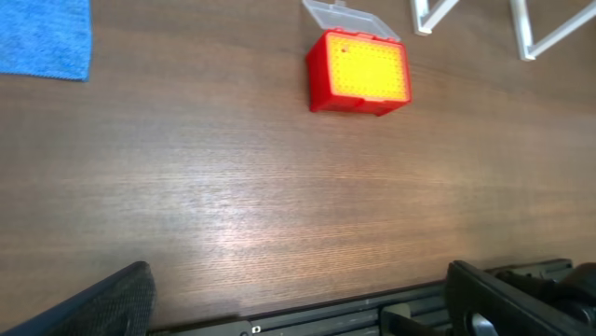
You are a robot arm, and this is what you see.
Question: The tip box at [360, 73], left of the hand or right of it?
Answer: right

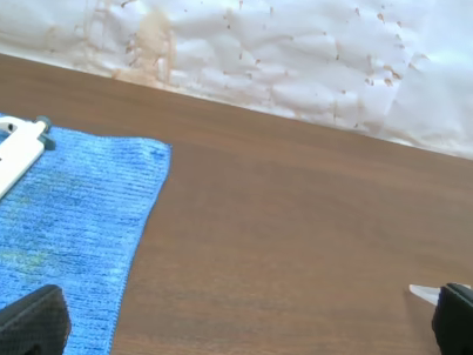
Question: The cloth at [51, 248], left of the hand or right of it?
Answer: left

